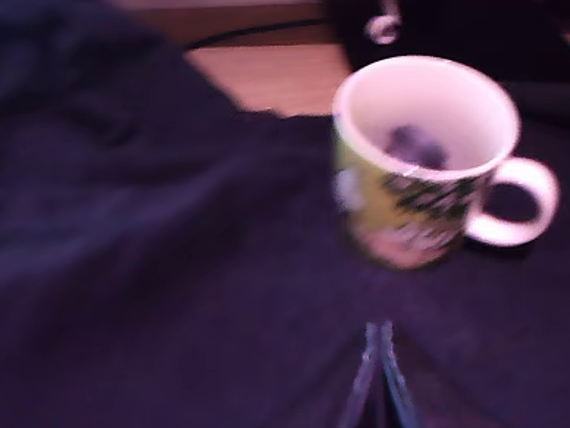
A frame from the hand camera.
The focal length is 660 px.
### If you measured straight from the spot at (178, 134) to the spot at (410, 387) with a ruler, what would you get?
Approximately 30 centimeters.

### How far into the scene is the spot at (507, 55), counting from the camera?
Roughly 48 centimeters from the viewpoint.

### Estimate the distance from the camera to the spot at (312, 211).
Looks like 35 centimeters.

